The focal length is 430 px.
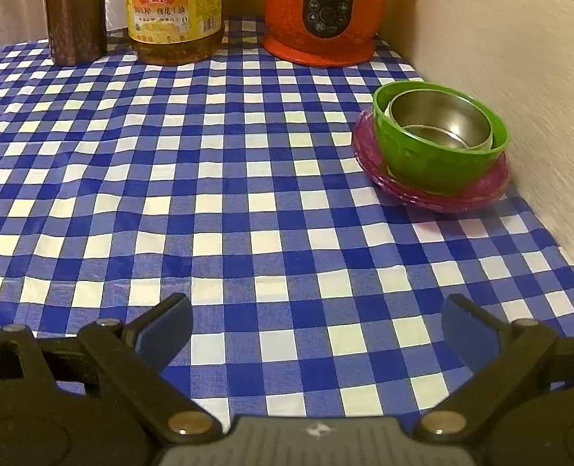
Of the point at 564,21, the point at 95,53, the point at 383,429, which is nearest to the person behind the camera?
the point at 383,429

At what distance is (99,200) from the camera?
0.433 m

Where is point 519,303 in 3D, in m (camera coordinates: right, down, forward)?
(0.218, 0.071, 0.363)

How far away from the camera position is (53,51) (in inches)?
25.49

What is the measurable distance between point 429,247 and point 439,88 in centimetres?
19.0

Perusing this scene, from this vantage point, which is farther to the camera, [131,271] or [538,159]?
[538,159]

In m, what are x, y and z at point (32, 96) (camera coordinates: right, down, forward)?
(-0.417, -0.209, 0.584)

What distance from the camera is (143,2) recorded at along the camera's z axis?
0.575 meters

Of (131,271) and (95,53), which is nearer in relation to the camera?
(131,271)

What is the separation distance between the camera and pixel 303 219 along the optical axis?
43.1cm

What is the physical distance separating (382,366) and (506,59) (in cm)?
41.3

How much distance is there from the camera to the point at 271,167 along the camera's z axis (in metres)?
0.489

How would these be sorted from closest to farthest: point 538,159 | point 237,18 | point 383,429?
point 383,429
point 538,159
point 237,18

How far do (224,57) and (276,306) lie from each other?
1.639ft

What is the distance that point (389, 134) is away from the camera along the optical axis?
39.1cm

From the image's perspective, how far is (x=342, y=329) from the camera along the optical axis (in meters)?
0.343

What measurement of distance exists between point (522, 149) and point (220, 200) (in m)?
0.369

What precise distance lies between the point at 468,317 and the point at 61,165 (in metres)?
0.496

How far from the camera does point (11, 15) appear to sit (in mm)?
1342

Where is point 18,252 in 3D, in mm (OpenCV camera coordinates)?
(-271, 26, 375)

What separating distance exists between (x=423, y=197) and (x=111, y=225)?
0.312m

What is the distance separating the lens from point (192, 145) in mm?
513

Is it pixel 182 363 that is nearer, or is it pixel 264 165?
pixel 182 363
